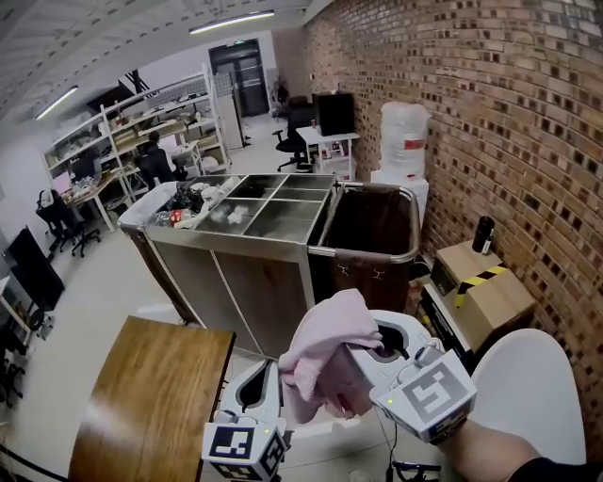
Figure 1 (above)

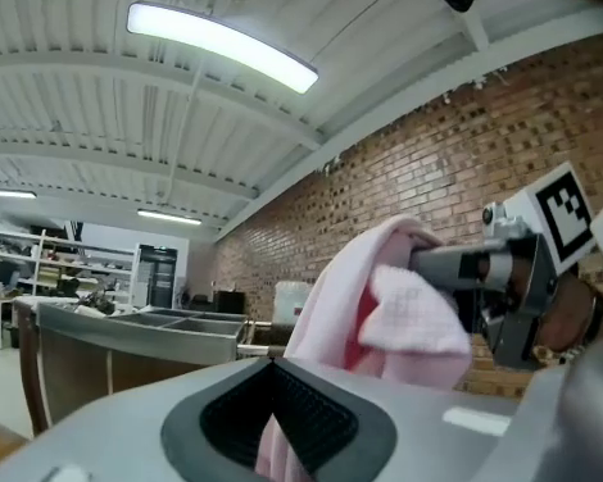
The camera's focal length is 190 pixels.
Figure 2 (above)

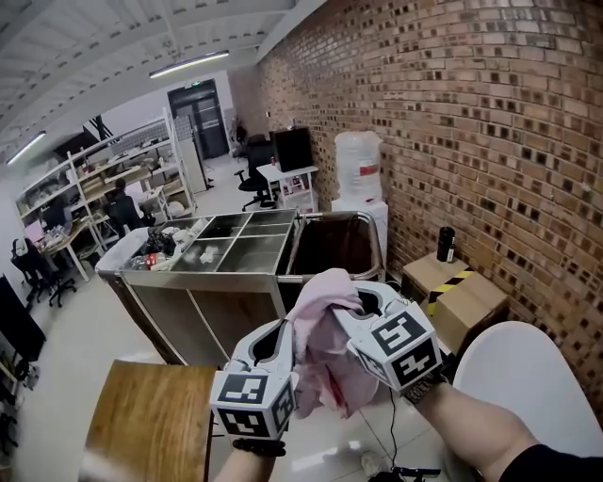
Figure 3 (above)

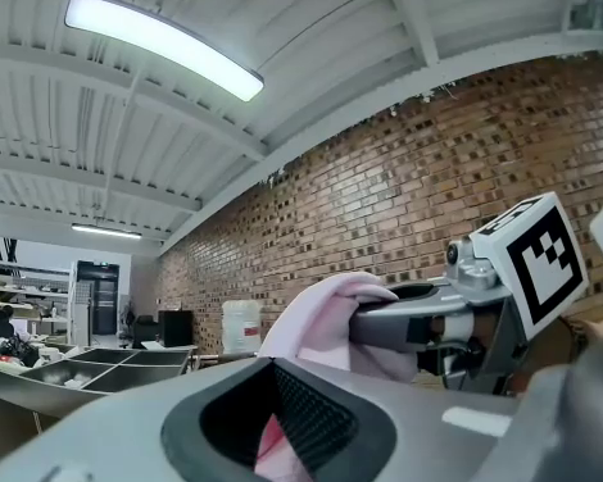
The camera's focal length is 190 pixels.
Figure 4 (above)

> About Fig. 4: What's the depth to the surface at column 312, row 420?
Close to 2.6 inches.
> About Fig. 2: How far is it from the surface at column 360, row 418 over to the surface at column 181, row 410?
I'd say 2.5 inches.
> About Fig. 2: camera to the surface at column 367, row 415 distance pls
It's about 2.0 inches away.
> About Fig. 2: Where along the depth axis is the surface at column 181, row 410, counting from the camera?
Maybe 1.7 inches.
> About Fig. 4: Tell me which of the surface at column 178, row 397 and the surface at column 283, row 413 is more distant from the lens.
The surface at column 283, row 413, by depth.
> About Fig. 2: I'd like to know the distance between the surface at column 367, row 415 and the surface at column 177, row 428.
2.5 inches
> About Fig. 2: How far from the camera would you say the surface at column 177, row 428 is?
About 1.4 inches.
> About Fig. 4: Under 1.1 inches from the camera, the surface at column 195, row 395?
No.
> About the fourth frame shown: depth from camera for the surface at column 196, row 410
1.7 inches.
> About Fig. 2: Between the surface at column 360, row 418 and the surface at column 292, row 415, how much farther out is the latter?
About 1.1 inches.
